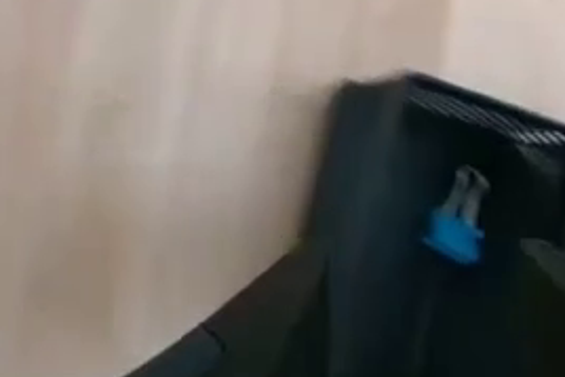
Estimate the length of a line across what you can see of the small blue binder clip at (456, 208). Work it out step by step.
Actual span ~ 2.5 cm
Edge pixels: (451, 258), (462, 166)
Span in the image = sqrt((462 - 451)**2 + (258 - 166)**2) = 93 px
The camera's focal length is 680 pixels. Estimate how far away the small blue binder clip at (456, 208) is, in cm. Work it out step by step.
Depth = focal length * actual span / span in the image = 680 * 2.5 / 93 = 18.3 cm
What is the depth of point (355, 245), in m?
0.163
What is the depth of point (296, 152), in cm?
17.0
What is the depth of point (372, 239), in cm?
17.6
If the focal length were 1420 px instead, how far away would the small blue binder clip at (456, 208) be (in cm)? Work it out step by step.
Depth = focal length * actual span / span in the image = 1420 * 2.5 / 93 = 38.2 cm
